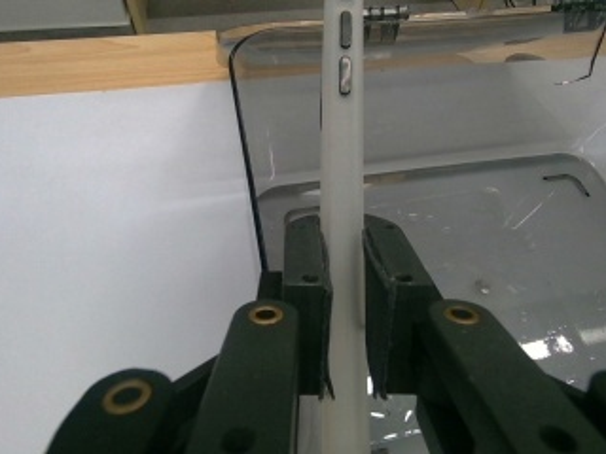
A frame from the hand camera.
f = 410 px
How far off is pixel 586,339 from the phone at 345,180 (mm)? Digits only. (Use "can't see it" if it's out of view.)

187

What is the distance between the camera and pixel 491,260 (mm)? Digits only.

223

